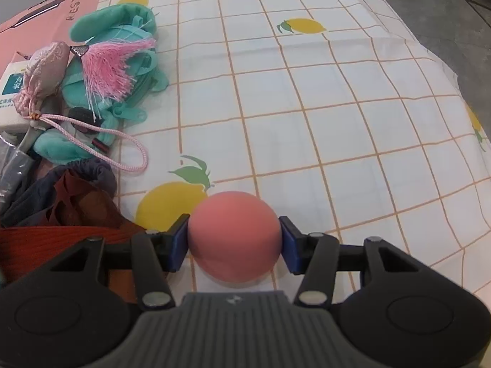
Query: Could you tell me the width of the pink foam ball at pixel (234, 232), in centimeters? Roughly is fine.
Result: 4 cm
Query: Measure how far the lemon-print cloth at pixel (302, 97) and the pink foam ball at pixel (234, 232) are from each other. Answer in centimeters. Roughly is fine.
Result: 14 cm
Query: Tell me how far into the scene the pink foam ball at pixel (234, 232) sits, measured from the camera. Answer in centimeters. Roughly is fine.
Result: 12 cm
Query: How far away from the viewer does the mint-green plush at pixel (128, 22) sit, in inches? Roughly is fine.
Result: 9 in
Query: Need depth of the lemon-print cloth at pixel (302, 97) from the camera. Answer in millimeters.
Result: 214 mm
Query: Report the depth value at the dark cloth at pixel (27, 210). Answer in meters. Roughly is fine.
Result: 0.16 m
